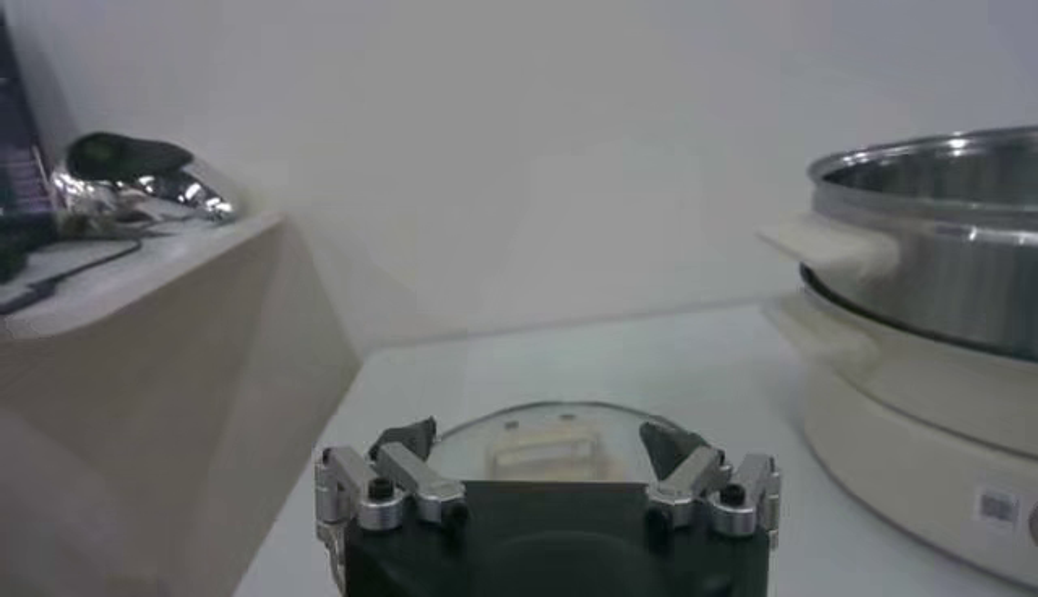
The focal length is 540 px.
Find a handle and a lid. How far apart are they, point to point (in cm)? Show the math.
Handle: at (831, 245), depth ≈ 30.8 cm
Lid: at (542, 440), depth ≈ 39.7 cm
Offset across the image ≈ 21.3 cm
Depth offset = 39.7 − 30.8 = 8.9 cm
Distance = √(offset across the image² + depth offset²) = √(21.3² + 8.9²) = 23.1 cm
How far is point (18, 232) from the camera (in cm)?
60.6
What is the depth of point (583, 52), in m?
0.596
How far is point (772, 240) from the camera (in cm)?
34.0
